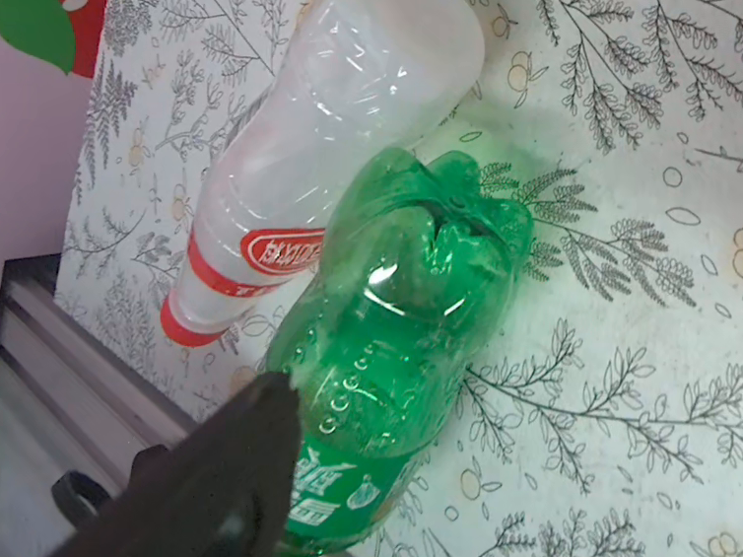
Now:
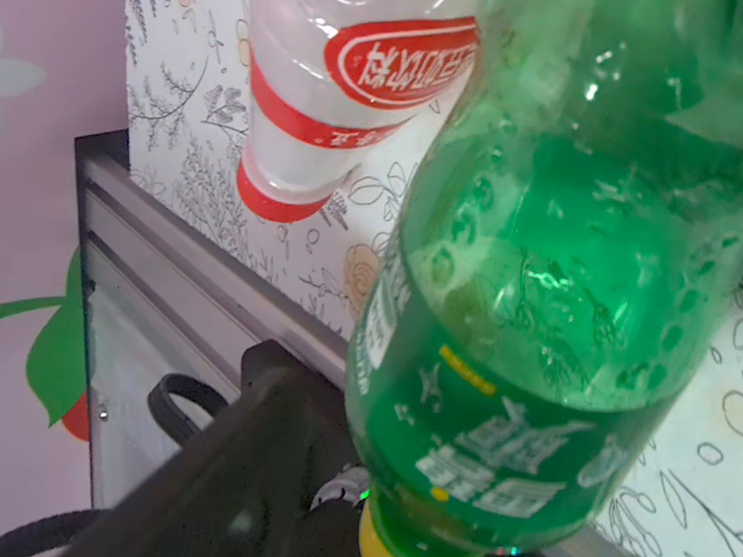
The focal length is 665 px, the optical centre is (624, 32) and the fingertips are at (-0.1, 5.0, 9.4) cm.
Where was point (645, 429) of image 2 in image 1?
[388, 474]
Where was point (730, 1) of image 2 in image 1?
[430, 252]
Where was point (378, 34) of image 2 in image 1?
[274, 235]
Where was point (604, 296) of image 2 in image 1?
[371, 395]
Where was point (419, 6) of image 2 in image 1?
[299, 221]
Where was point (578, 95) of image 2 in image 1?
[361, 290]
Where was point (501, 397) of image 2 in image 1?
[307, 448]
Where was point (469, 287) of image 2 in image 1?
[296, 384]
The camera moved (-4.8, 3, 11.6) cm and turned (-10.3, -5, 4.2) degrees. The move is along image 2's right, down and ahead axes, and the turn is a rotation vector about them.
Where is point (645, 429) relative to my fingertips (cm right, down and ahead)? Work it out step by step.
In image 1: (388, 474)
Lens distortion: small
Corrected for the turn = (388, 474) rotated by (10.3, 5, -4.2) degrees = (495, 323)
Shift in x = 495 - 645 = -150 px
Pixels from centre = 495 - 624 = -129 px
Depth = (focal length * move right - pixels from centre * move ahead) / shift = (665 * (-4.8) - (-129) * 11.6) / (-150) = (-3192 - (-1496.4)) / (-150) = -1695.6 / (-150) = 11.3 cm
Right of the camera ≈ 0.4 cm
Down from the camera ≈ 6.3 cm
Offset = (right, down, depth) - fingertips = (0.4, 6.3, 11.3) - (-0.1, 5.0, 9.4) = (0.5, 1.3, 1.9) cm
Would closing now pinch that exact spot? no
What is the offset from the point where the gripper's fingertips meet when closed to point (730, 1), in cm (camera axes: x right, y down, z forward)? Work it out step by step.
In image 1: (430, 252)
Lens distortion: small
Corrected for the turn = (430, 252) rotated by (10.3, 5, -4.2) degrees = (510, 133)
Shift in x = 510 - 730 = -220 px
Pixels from centre = 510 - 624 = -114 px
Depth = (focal length * move right - pixels from centre * move ahead) / shift = (665 * (-4.8) - (-114) * 11.6) / (-220) = (-3192 - (-1322.4)) / (-220) = -1869.6 / (-220) = 8.5 cm
Right of the camera = (x - centre x) * depth / focal length = (730 - 624) * 8.5 / 665 = 1.4 cm
Down from the camera = (y - centre y) * depth / focal length = (1 - 32) * 8.5 / 665 = -0.4 cm
Offset = (right, down, depth) - fingertips = (1.4, -0.4, 8.5) - (-0.1, 5.0, 9.4) = (1.5, -5.4, -0.9) cm
Would closing now pinch that exact spot? no
